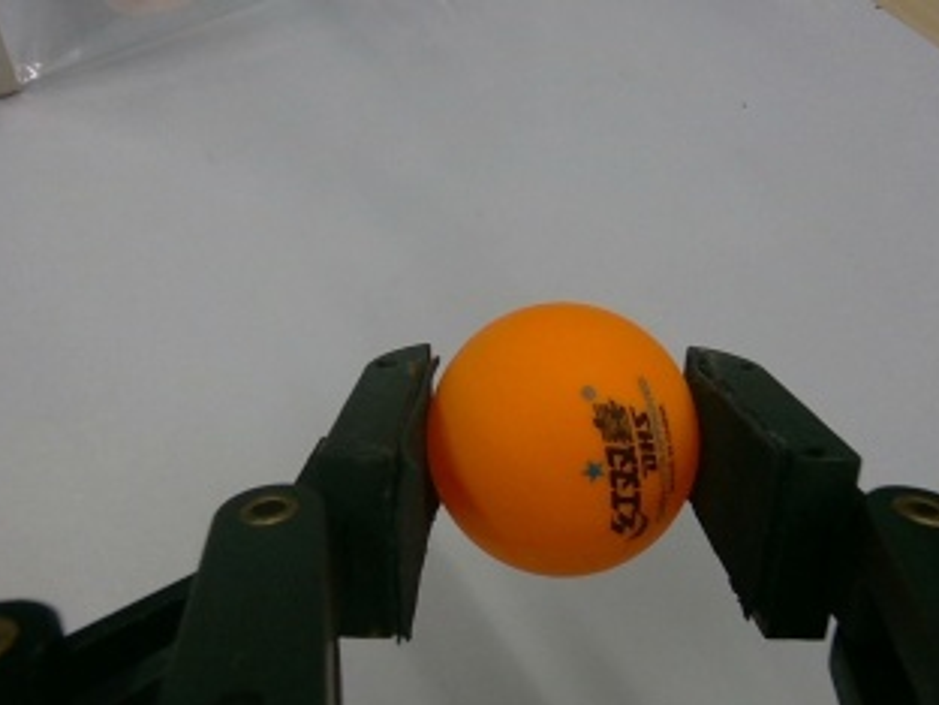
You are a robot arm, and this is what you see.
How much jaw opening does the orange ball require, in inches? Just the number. 1.4
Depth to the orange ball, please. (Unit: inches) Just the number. 2.9
